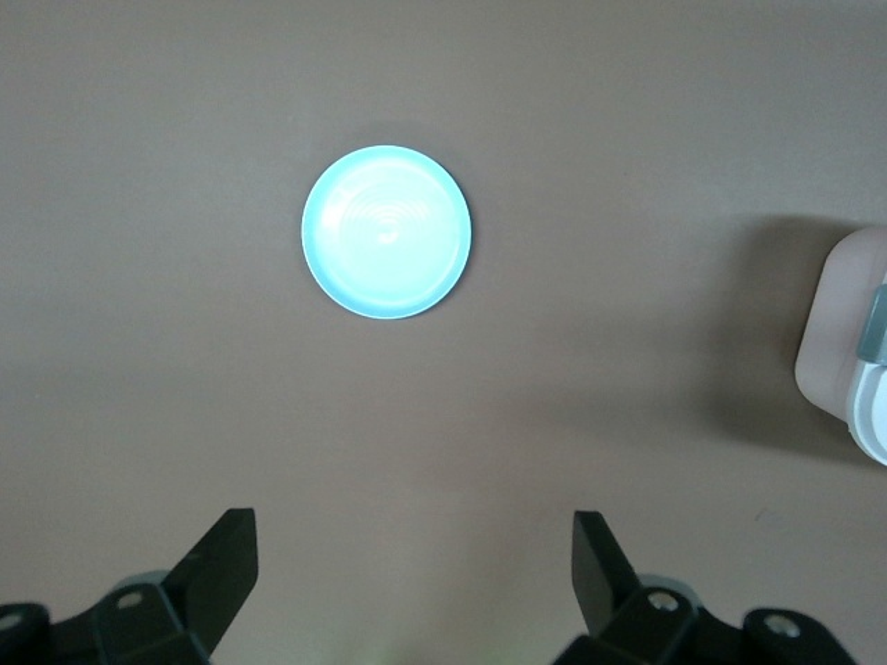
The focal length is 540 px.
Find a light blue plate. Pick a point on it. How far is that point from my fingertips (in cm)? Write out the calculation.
Where the fingertips would meet: pixel (414, 541), depth ~ 16.4 cm
Light blue plate: pixel (385, 222), depth ~ 59.0 cm
Ahead = object depth - fingertip depth = 59.0 - 16.4 = 42.6 cm
Right of the fingertips ~ -5.8 cm
Down from the fingertips ~ -19.0 cm
Total distance = sqrt(ahead**2 + right**2 + down**2) = sqrt(42.6**2 + (-5.8)**2 + (-19.0)**2) = 47.0 cm
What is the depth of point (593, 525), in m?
0.138
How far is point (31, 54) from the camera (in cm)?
59.0
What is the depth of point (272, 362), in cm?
63.0
